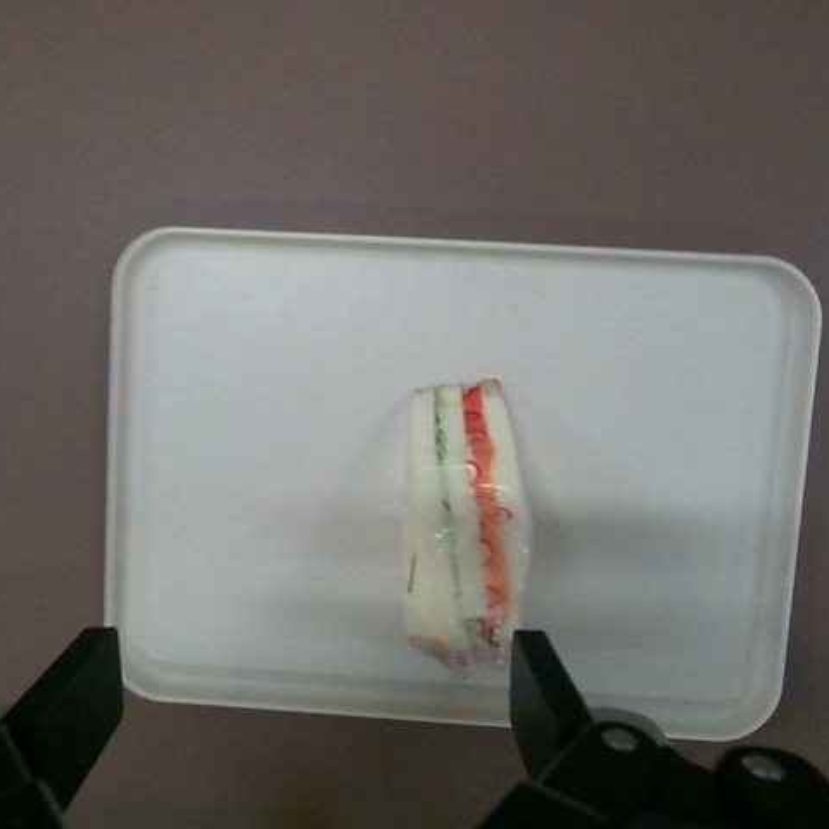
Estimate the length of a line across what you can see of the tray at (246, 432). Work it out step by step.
Actual size: about 38.3 cm
Edge pixels: (107, 464), (802, 502)
Size in the image = sqrt((802 - 107)^2 + (502 - 464)^2) = 696 px
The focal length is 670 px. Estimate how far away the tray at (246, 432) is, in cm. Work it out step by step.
Depth = focal length * actual size / size in the image = 670 * 38.3 / 696 = 36.9 cm
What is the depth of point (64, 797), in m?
0.120
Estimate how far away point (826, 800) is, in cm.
9.0
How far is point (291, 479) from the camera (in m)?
0.372
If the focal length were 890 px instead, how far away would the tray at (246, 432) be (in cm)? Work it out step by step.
Depth = focal length * actual size / size in the image = 890 * 38.3 / 696 = 49.0 cm
